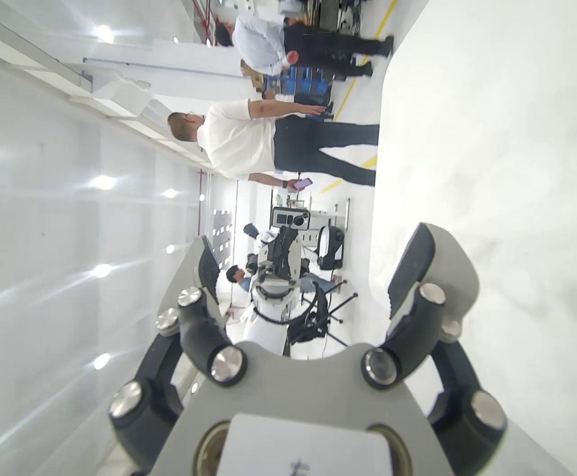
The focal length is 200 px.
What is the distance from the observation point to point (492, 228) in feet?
0.722

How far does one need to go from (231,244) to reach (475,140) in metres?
7.046

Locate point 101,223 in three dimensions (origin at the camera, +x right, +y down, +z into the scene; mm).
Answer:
(-3794, 21, 3725)

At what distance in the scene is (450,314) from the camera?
72mm

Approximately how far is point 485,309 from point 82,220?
5150mm

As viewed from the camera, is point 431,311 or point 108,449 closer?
point 431,311

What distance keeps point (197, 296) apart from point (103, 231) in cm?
523.9

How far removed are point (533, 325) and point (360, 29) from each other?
4104mm

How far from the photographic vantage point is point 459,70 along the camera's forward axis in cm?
28.1

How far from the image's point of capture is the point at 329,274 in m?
3.567

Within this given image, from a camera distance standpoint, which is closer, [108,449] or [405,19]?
[405,19]

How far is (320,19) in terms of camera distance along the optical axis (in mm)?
3148

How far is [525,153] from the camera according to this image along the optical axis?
194 mm

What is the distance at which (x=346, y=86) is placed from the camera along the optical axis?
3531 mm

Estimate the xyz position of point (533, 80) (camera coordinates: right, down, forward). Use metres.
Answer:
(0.218, -0.136, 0.191)

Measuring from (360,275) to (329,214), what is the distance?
3.495ft

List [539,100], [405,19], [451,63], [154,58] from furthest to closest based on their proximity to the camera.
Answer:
1. [154,58]
2. [405,19]
3. [451,63]
4. [539,100]

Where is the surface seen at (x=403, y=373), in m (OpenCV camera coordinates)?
(0.028, 0.043, 0.057)

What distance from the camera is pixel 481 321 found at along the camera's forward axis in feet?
0.737

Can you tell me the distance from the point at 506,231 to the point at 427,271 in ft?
0.677

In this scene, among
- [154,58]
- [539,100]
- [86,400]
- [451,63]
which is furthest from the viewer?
[154,58]

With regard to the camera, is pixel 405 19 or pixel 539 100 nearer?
pixel 539 100

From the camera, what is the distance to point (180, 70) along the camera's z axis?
4.650m
